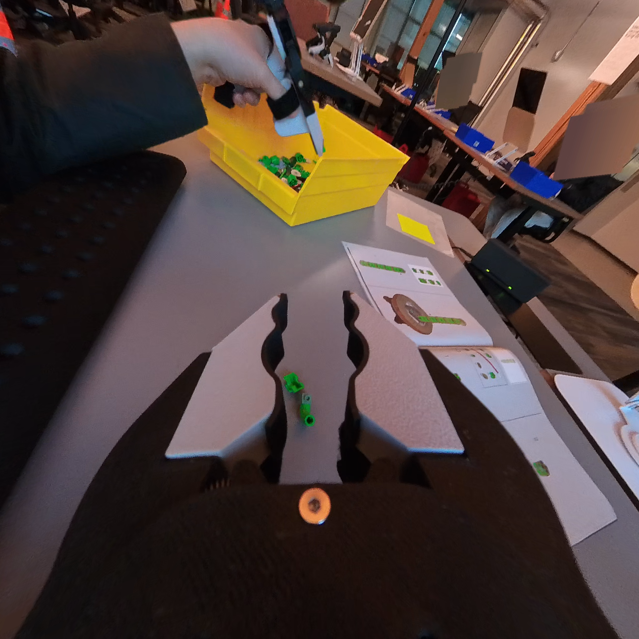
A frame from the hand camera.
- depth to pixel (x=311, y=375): 9.2 in
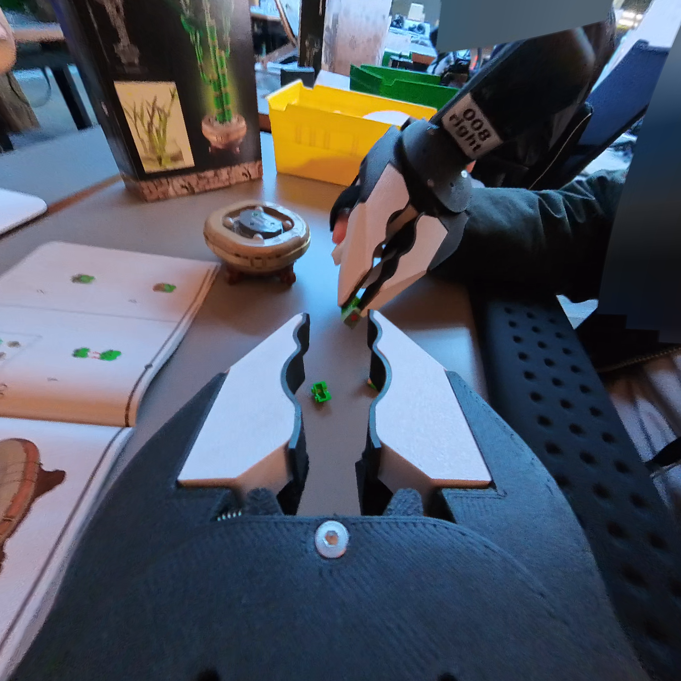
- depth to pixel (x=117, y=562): 2.0 in
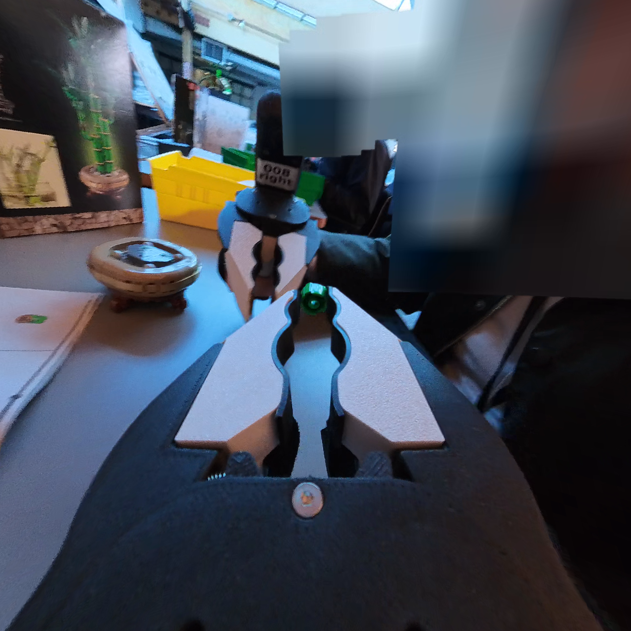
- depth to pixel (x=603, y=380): 7.7 in
